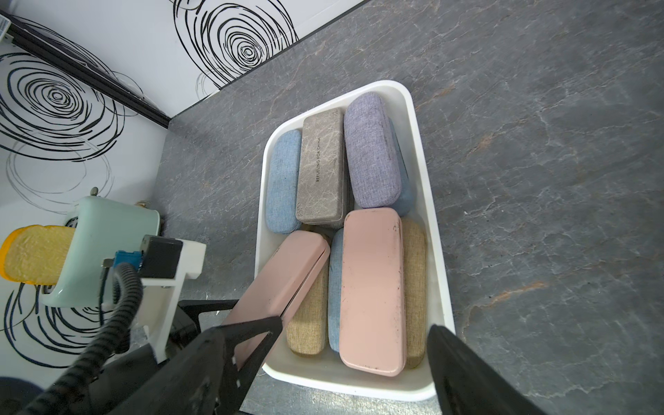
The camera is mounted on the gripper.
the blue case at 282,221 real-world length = 6.2in
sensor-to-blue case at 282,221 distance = 13.4in
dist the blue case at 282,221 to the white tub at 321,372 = 7.3in
